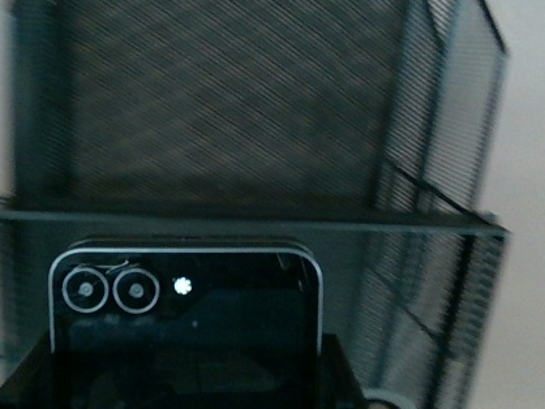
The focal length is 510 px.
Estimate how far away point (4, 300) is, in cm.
24.4
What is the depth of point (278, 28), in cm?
35.5
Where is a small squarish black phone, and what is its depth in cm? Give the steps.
Pixel: (185, 343)
Edge pixels: (54, 360), (317, 360)
Size in the image = 317 - 54 = 263 px
True size ~ 7.4 cm
Distance = focal length * true size / size in the image = 510 * 7.4 / 263 = 14.3 cm
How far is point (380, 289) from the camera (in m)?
0.380
